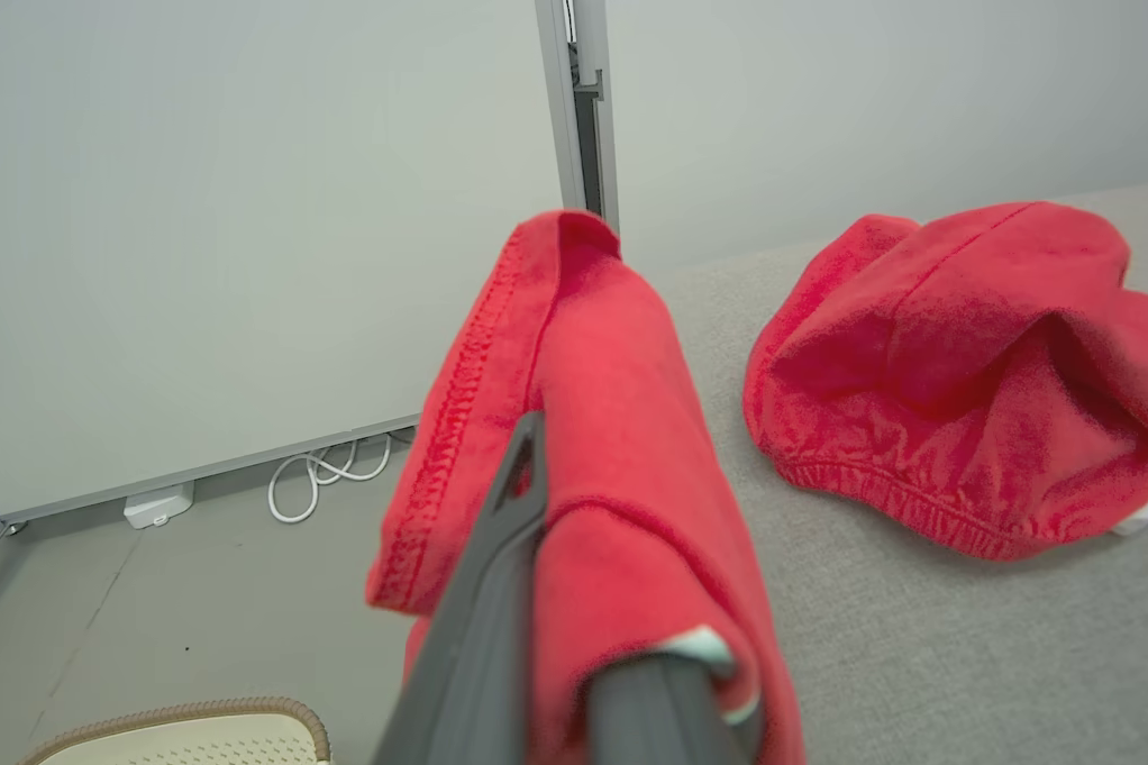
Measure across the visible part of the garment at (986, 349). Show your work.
Real span: about 13.2 cm
Edge pixels: (953, 216), (1037, 552)
Span in pixels = sqrt((1037 - 953)^2 + (552 - 216)^2) = 346 px
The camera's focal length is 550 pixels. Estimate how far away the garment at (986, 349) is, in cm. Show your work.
Depth = focal length * real span / span in pixels = 550 * 13.2 / 346 = 21.0 cm
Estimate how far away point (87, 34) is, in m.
0.521
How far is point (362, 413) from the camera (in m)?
0.837
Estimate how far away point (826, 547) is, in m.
0.243
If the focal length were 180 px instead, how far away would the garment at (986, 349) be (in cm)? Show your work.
Depth = focal length * real span / span in pixels = 180 * 13.2 / 346 = 6.9 cm
